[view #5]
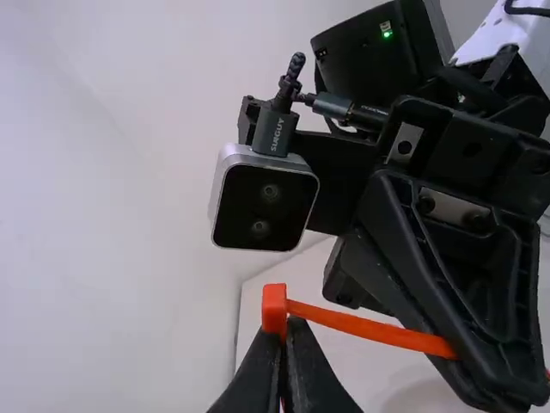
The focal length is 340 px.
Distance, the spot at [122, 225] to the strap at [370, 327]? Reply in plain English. A straight line from the spot at [122, 225] to the strap at [370, 327] would be 69.2cm long.
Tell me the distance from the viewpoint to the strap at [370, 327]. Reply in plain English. Along the camera's viewing axis, the strap at [370, 327] is 8.7cm out.
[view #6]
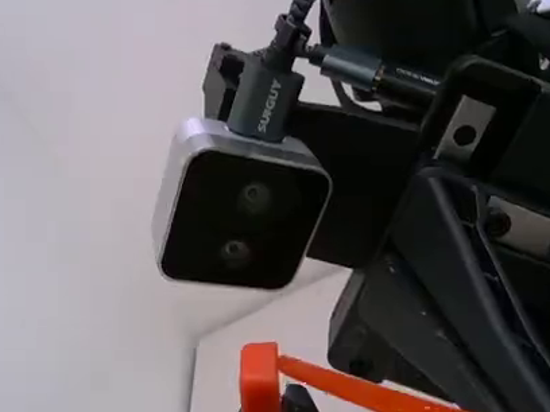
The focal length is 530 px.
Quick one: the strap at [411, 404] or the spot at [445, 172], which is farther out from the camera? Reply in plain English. Comparing the strap at [411, 404] and the spot at [445, 172], the more distant object is the spot at [445, 172].
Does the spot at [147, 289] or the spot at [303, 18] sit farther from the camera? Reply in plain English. Depth comparison of the spot at [147, 289] and the spot at [303, 18]: the farther is the spot at [147, 289].
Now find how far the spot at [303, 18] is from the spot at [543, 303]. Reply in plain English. The actual distance between the spot at [543, 303] and the spot at [303, 18] is close to 9.2cm.
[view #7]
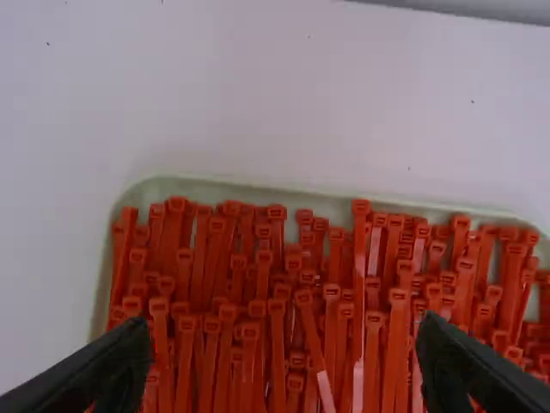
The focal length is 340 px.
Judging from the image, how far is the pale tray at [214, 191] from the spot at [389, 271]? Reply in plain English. Between the pale tray at [214, 191] and the spot at [389, 271], the distance is 11.0cm.
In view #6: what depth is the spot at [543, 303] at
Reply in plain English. The z-distance from the camera to the spot at [543, 303] is 12.9cm.
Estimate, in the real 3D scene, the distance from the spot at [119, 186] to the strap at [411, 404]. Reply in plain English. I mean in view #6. In the real scene, the spot at [119, 186] and the strap at [411, 404] are separated by 88.9cm, point to point.
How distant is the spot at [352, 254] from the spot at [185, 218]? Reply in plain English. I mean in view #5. As the crow flies, the spot at [185, 218] to the spot at [352, 254] is 88.3cm.
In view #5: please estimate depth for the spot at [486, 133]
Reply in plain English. The spot at [486, 133] appears at a camera distance of 13.0cm.
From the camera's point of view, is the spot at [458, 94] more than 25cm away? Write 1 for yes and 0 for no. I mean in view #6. 0
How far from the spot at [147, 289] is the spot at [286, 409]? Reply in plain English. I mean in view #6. Straight-line distance, the spot at [286, 409] to the spot at [147, 289]: 94.9cm.
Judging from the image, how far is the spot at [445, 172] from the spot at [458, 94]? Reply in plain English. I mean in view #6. The vector from the spot at [445, 172] to the spot at [458, 94] has a length of 2.5cm.
